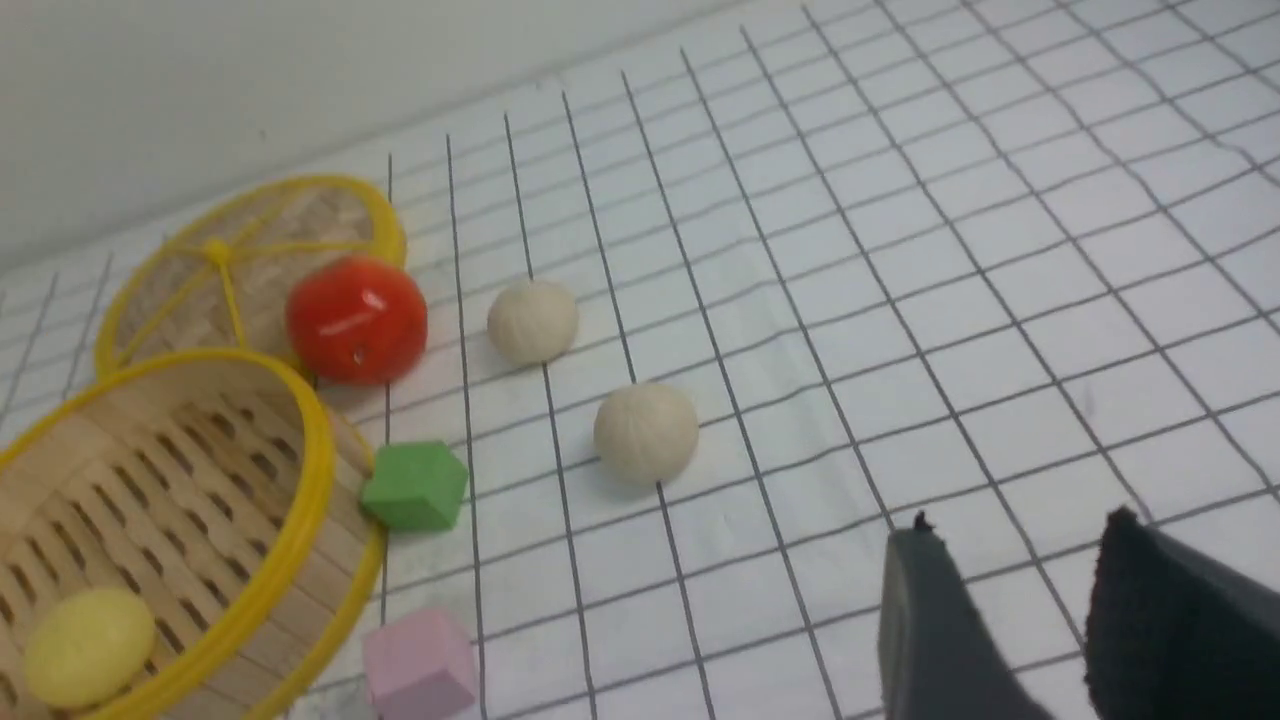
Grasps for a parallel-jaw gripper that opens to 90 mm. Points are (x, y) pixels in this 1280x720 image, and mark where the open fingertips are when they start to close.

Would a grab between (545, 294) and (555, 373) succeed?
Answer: Yes

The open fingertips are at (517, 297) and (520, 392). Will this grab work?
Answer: Yes

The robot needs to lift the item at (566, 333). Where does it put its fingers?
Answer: [[474, 348], [607, 316]]

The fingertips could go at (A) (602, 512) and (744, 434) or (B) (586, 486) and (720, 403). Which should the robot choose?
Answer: B

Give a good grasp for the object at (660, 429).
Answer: [[600, 488], [702, 400]]

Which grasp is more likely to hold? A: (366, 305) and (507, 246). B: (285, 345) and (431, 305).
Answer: B

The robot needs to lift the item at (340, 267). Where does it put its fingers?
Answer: [[284, 348], [430, 287]]

